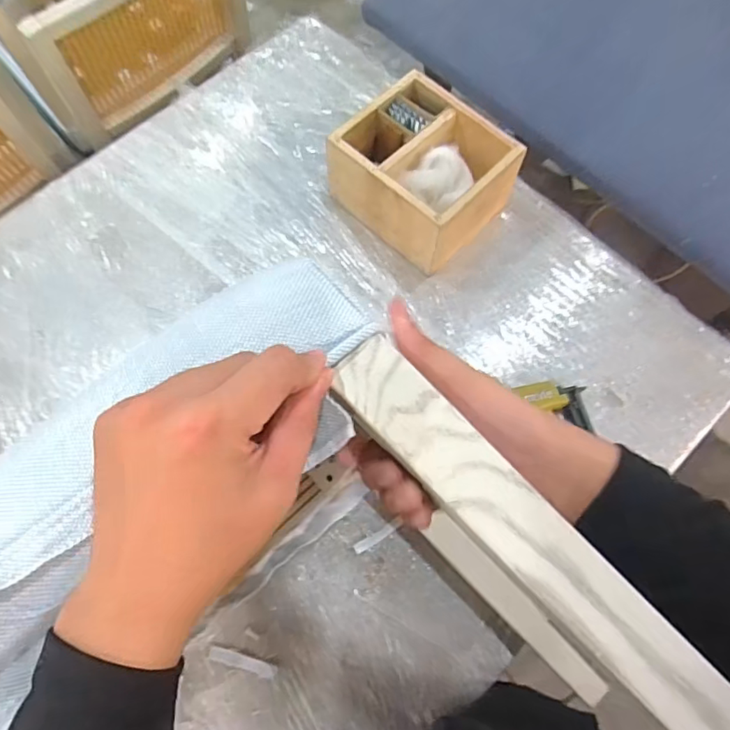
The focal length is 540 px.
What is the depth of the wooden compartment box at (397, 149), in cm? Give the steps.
Endpoints: (355, 115), (488, 223)
True size ≈ 25.9 cm
Size in the image = √((488 − 355)² + (223 − 115)²) = 171 px
Depth = focal length × true size / size in the image = 540 × 25.9 / 171 = 81.8 cm
